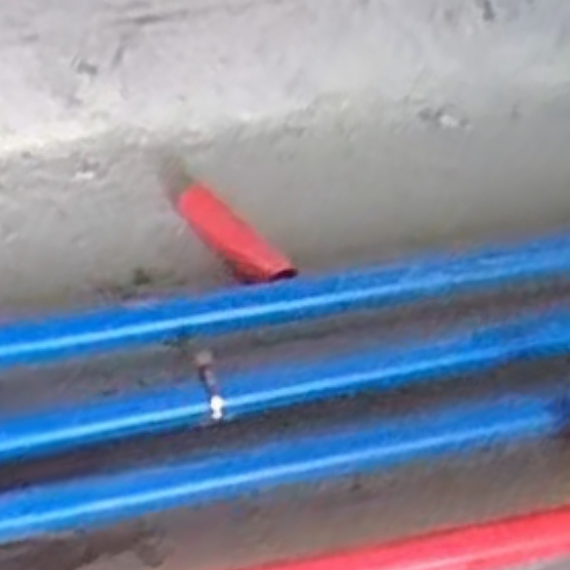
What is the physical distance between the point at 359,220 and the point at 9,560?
32.3 cm

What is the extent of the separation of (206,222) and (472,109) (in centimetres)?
18.1

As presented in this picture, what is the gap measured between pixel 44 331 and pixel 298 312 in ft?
0.385

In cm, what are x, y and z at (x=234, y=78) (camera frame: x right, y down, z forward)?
(-2.7, -11.1, 72.2)

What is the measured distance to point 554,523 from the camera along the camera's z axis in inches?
20.17

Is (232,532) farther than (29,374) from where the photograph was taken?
No

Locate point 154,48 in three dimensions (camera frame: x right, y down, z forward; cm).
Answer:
(-6.7, -12.2, 69.6)

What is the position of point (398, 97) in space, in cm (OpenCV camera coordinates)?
(6.5, -10.6, 74.9)

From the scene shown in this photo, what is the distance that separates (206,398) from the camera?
0.564 metres

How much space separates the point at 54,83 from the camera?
2.307 ft

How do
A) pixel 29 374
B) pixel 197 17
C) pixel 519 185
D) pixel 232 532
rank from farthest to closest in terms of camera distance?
pixel 519 185 → pixel 197 17 → pixel 29 374 → pixel 232 532

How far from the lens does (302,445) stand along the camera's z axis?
0.554 m

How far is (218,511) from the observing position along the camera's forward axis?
0.535m

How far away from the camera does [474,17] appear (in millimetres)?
729

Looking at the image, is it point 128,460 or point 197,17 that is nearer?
point 128,460

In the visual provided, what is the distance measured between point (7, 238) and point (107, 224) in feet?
0.167

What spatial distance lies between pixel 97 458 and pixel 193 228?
167 millimetres

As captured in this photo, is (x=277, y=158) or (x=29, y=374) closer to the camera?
(x=29, y=374)

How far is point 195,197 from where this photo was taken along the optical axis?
0.675 meters

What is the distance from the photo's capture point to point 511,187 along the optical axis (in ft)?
2.516

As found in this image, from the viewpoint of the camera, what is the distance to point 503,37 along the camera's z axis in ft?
2.433

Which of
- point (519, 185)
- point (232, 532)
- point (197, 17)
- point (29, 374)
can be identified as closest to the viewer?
point (232, 532)

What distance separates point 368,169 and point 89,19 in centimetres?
18.0
